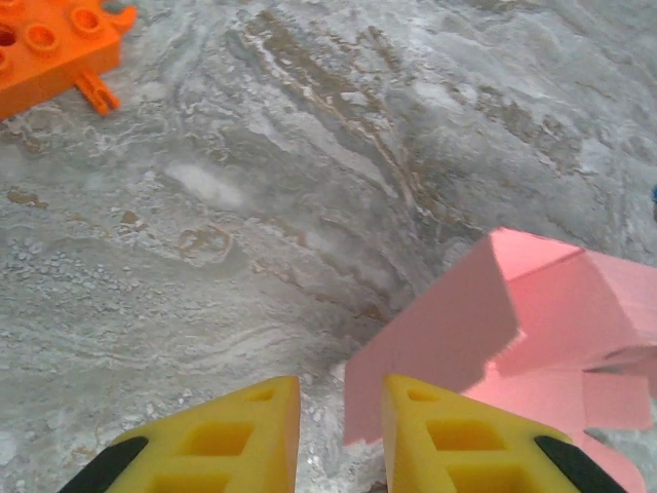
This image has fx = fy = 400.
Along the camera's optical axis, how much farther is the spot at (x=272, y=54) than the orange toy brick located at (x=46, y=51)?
approx. 2.6 inches
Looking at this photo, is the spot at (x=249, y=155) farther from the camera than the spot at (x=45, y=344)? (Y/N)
Y
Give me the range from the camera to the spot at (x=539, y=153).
approx. 11.7 inches
